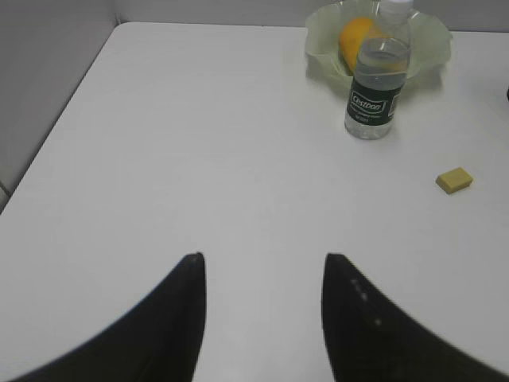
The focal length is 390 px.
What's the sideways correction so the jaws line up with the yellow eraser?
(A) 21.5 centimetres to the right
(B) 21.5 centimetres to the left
A
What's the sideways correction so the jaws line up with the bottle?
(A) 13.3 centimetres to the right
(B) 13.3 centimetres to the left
A
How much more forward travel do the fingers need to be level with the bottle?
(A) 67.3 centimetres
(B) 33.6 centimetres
B
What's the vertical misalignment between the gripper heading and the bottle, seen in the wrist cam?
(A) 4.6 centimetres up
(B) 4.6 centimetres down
A
